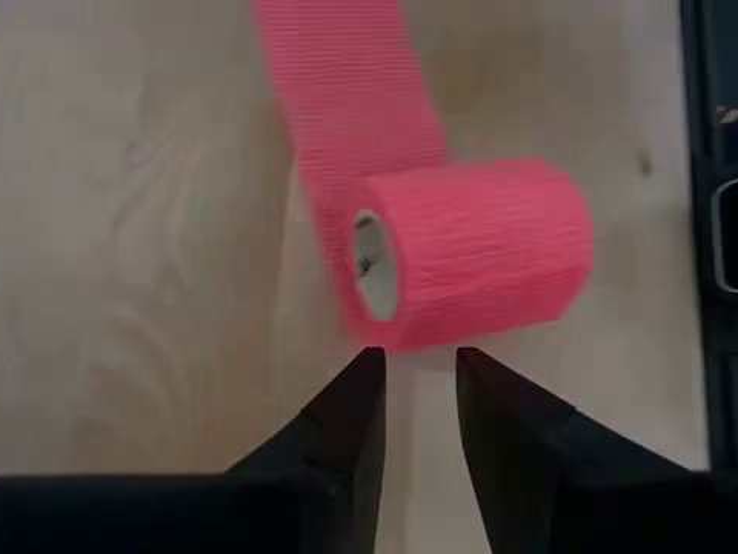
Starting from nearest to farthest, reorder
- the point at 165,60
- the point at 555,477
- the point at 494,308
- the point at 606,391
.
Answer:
the point at 555,477, the point at 494,308, the point at 165,60, the point at 606,391

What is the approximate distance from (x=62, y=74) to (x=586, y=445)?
0.497 ft

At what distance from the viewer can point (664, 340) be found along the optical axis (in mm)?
185

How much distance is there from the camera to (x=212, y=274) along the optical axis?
5.40 inches

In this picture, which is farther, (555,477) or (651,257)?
(651,257)

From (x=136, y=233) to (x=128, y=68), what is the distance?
0.05 meters

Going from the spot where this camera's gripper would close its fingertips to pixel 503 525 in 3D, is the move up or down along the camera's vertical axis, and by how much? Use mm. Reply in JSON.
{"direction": "down", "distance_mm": 19}

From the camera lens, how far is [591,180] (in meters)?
0.19

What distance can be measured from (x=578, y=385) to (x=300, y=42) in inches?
5.72

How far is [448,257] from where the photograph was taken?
11.1 centimetres

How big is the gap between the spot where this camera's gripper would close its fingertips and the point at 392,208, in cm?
3.6

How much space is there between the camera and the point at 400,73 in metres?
0.17

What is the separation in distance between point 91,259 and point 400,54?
0.11 meters

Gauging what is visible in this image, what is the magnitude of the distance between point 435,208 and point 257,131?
0.07 metres

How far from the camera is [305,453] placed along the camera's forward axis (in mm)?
61

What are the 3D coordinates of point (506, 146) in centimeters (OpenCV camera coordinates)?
(4.9, -4.6, 17.7)

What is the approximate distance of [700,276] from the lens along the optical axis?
0.19m

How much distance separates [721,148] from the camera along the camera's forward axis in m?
0.21

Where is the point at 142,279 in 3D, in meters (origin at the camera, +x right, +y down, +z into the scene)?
(-0.060, 0.001, 0.131)

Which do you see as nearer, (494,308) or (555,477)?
(555,477)

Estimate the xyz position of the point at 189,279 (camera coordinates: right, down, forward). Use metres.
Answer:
(-0.048, 0.001, 0.135)

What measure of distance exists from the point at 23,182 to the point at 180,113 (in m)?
0.04

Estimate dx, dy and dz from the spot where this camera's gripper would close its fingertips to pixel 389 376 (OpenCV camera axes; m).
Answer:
(-0.005, 0.009, 0.039)

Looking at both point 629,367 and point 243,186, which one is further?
point 629,367

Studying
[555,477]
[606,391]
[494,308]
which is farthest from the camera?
[606,391]

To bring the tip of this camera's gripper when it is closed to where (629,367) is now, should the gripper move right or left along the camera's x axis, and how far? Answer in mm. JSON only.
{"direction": "right", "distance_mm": 83}

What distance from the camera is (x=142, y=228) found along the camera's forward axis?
0.13 metres
